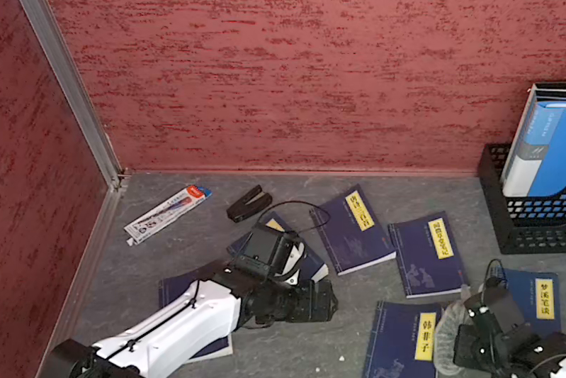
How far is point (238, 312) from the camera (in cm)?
62.7
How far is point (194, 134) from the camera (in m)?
1.180
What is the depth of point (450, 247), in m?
1.073
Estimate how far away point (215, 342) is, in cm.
60.8
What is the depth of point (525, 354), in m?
0.637
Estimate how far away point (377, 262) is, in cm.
107.1
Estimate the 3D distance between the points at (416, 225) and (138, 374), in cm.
75.9
